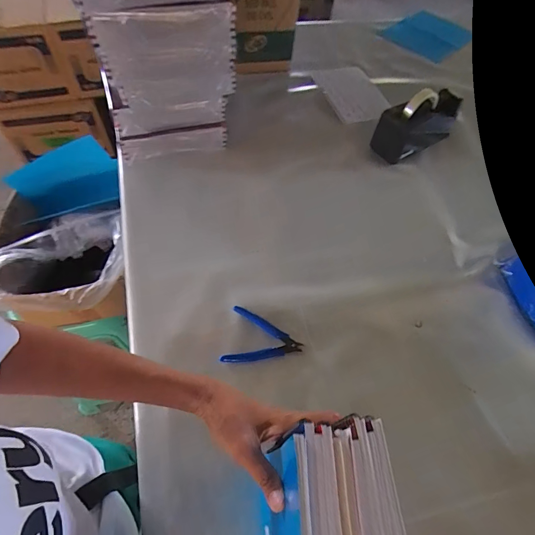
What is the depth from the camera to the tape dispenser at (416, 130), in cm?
73.5
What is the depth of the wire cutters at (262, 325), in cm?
53.4
